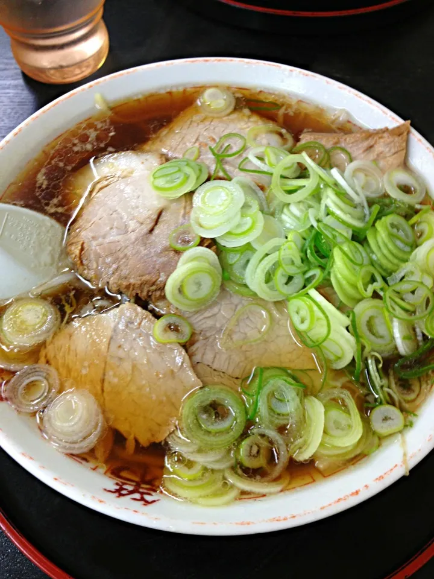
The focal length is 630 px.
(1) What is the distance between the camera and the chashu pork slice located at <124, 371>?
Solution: Approximately 274 mm.
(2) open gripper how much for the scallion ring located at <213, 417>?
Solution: roughly 27 mm
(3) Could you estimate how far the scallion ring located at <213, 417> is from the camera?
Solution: Looks like 265 mm.
